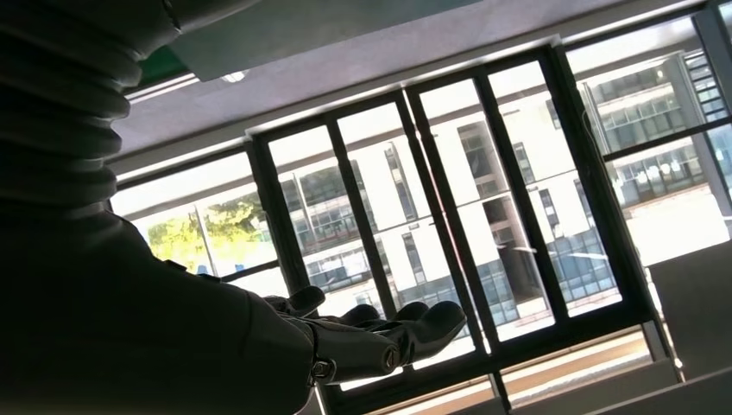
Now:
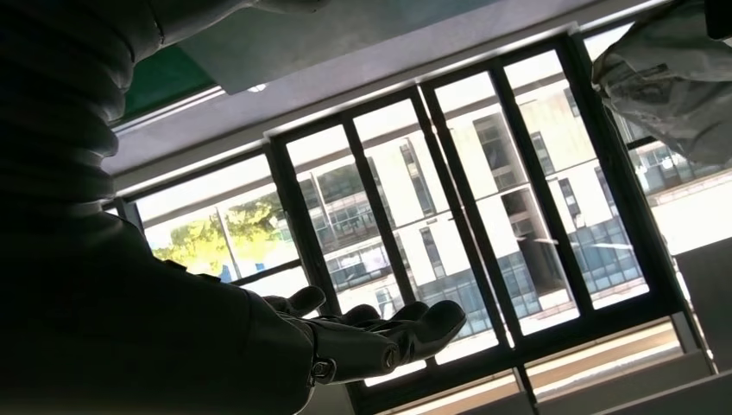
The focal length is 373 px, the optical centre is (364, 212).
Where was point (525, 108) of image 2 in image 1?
[508, 118]
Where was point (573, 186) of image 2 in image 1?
[553, 197]
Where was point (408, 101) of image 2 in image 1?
[393, 105]
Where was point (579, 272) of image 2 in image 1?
[556, 281]
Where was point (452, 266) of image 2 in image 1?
[433, 272]
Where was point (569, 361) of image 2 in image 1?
[543, 368]
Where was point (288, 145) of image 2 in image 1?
[270, 144]
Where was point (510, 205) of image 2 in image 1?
[491, 213]
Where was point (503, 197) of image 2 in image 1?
[485, 205]
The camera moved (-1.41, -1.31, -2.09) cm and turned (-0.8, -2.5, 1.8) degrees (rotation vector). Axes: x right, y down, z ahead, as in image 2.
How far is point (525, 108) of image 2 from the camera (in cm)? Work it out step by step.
Same point in image 1: (508, 118)
Lens distortion: small
Corrected for the turn = (508, 118) rotated by (0.8, 2.5, -1.8) degrees = (524, 106)
Shift in y = 106 − 108 = -2 px, too small to triangulate
Estimated depth ≈ 249.8 cm
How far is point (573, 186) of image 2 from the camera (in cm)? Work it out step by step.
Same point in image 1: (553, 197)
Lens distortion: small
Corrected for the turn = (553, 197) rotated by (0.8, 2.5, -1.8) degrees = (573, 185)
Shift in y = 185 − 186 = -1 px, too small to triangulate
Estimated depth ≈ 245.3 cm
